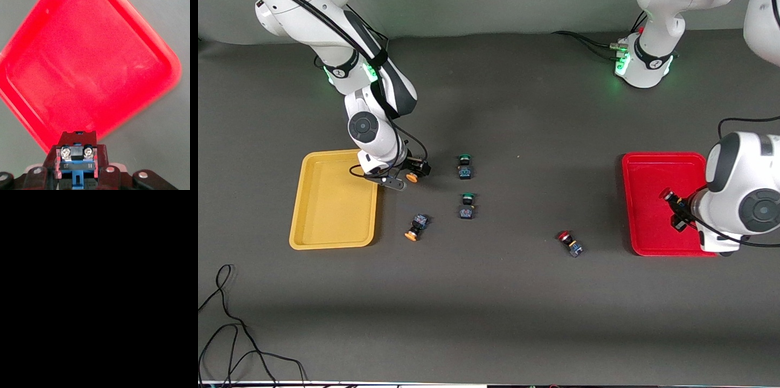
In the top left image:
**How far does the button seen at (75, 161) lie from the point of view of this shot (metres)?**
0.128

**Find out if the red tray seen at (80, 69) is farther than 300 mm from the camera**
yep

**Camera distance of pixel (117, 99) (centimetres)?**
36.9

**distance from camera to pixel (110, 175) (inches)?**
4.4

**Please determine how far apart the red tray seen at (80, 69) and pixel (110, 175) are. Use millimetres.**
287

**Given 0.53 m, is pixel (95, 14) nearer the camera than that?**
yep

